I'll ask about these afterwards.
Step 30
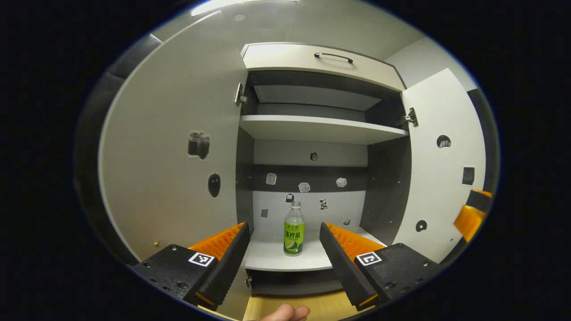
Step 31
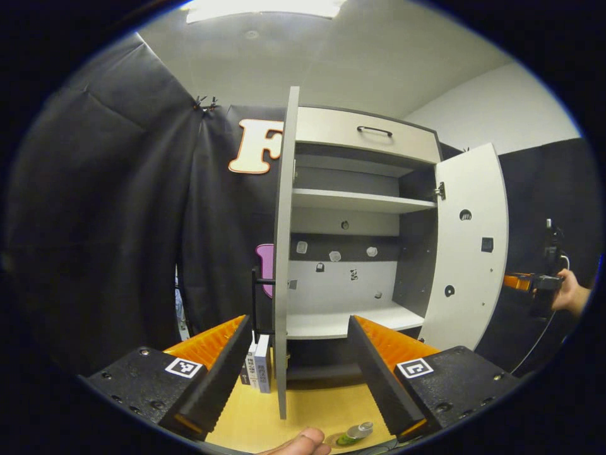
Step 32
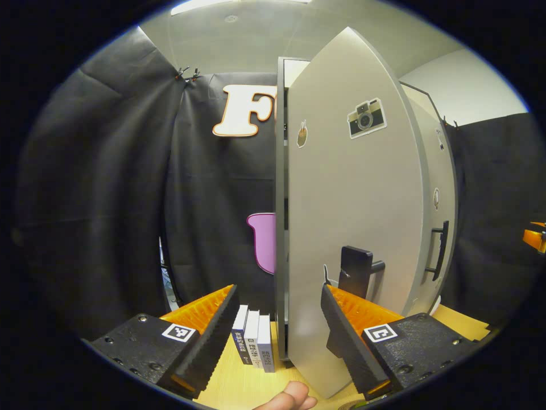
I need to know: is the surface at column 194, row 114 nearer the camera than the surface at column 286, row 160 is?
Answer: No
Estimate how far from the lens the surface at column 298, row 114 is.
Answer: Approx. 290 millimeters
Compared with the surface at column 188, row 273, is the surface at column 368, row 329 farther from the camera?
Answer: No
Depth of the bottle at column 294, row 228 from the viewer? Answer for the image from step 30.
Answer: Approx. 351 millimeters
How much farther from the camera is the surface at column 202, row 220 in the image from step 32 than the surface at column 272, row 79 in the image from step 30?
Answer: 328 millimeters
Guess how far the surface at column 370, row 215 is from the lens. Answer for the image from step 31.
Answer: Approx. 761 millimeters
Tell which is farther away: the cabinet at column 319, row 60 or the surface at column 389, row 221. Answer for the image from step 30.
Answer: The surface at column 389, row 221
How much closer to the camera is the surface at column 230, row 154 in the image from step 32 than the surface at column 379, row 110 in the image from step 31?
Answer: 1213 millimeters
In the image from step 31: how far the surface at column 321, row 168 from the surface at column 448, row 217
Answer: Approx. 497 millimeters
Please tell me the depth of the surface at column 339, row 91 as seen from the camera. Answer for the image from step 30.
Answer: Approx. 381 millimeters
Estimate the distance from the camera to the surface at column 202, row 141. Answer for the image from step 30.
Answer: Approx. 152 millimeters
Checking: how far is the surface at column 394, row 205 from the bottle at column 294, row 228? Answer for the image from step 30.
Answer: Approx. 325 millimeters
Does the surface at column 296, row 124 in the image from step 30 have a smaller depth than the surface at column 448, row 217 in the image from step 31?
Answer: Yes
